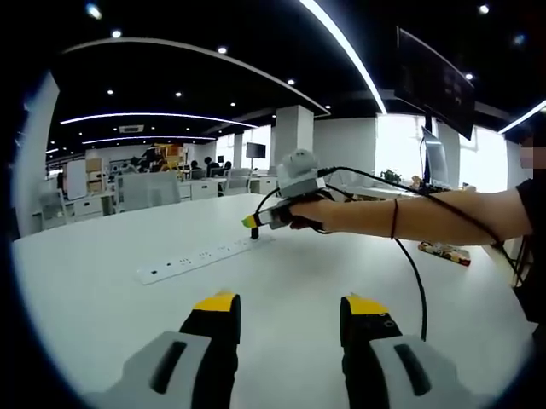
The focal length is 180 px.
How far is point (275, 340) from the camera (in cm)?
14.1
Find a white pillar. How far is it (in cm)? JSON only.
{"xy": [294, 119], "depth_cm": 384.6}
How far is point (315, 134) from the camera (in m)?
5.130
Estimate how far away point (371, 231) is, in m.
0.246
